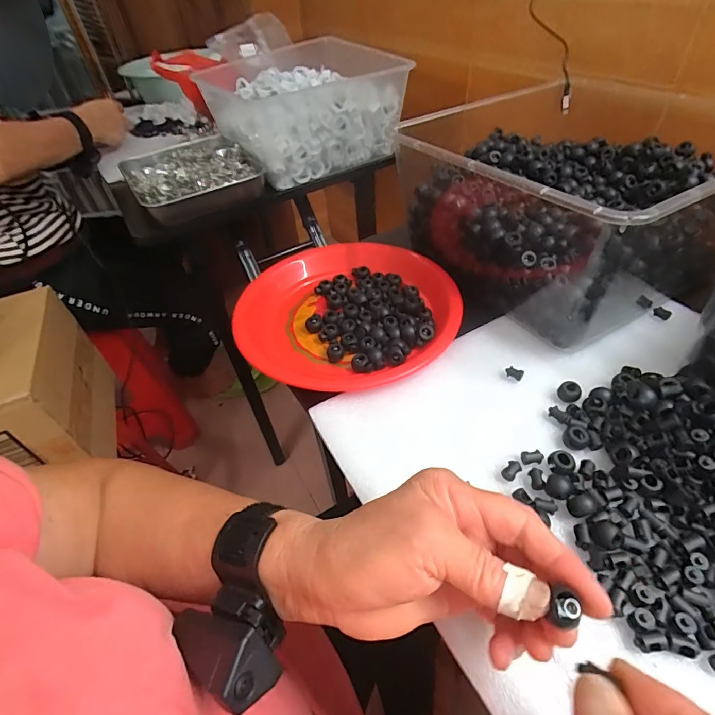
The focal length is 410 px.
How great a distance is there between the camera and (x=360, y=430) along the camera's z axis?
13.10 inches

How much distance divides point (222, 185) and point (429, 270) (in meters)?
0.369

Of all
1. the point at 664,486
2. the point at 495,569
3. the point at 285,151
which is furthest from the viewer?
the point at 285,151

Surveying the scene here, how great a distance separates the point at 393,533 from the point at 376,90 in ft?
2.313

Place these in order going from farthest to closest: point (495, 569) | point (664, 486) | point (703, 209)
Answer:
point (703, 209) > point (664, 486) > point (495, 569)

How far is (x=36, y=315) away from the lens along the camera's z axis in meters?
0.621

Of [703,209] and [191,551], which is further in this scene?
[703,209]

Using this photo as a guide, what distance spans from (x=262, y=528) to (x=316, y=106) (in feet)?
2.068

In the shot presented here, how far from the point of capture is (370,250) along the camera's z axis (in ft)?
1.608

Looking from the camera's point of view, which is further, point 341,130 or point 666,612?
point 341,130

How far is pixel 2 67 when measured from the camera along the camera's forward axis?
36.07 inches

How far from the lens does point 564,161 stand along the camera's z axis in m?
0.453

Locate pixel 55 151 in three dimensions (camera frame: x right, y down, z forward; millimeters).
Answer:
(-476, -324, 646)

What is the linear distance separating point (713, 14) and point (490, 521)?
78.2 centimetres

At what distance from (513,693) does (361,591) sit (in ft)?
0.342

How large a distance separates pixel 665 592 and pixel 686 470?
8.4 centimetres

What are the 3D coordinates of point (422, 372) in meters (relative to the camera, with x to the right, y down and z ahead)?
(0.058, 0.013, 0.368)

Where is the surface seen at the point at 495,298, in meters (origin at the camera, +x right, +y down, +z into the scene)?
(0.141, -0.061, 0.419)

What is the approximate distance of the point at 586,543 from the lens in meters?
0.253

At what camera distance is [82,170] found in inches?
28.42

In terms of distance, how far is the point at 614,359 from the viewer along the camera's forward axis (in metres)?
0.370

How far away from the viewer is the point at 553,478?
0.278 m
